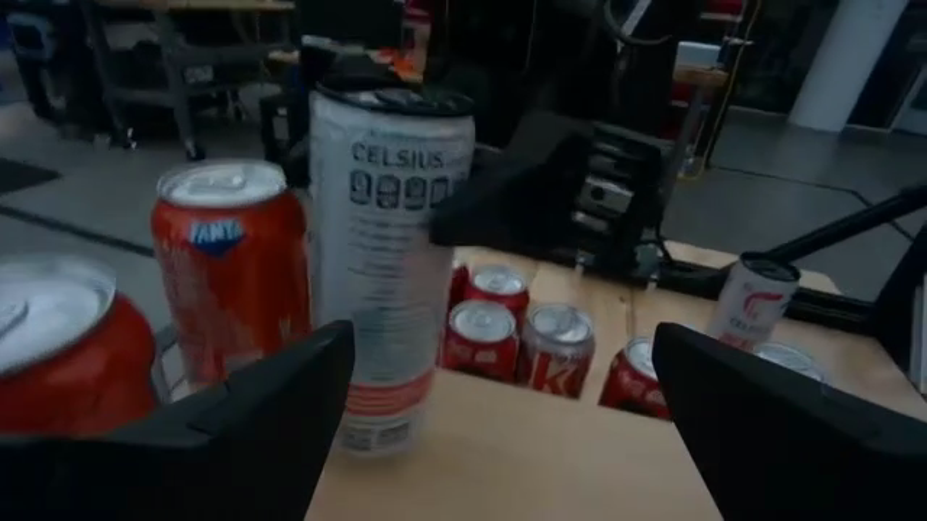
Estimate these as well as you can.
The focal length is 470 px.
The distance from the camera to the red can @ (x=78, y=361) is 12.2 centimeters.
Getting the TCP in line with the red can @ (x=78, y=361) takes 11.3 centimeters left and 1.0 centimeters down.
